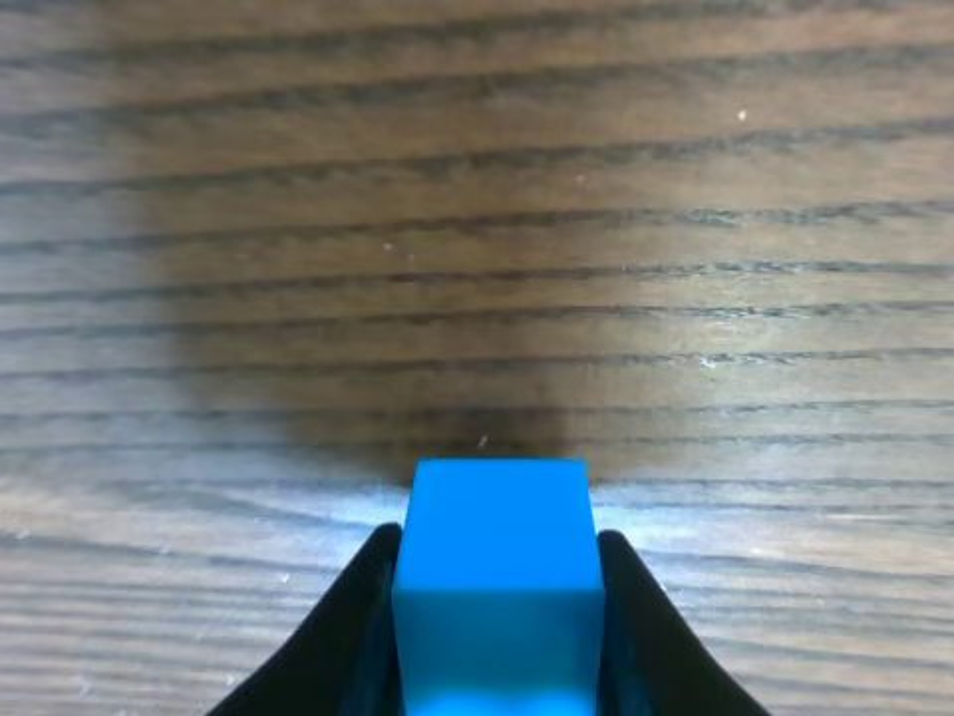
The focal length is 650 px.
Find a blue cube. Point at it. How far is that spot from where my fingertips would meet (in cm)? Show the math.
Where the fingertips would meet: pixel (507, 565), depth ≈ 9.9 cm
Blue cube: pixel (497, 577), depth ≈ 7.7 cm
Ahead = object depth - fingertip depth = 7.7 - 9.9 = -2.2 cm
Right of the fingertips ≈ -0.1 cm
Down from the fingertips ≈ -0.5 cm
Distance = sqrt(ahead^2 + right^2 + down^2) = sqrt((-2.2)^2 + (-0.1)^2 + (-0.5)^2) = 2.3 cm
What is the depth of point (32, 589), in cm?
12.3
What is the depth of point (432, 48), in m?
0.083
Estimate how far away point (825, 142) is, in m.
0.089
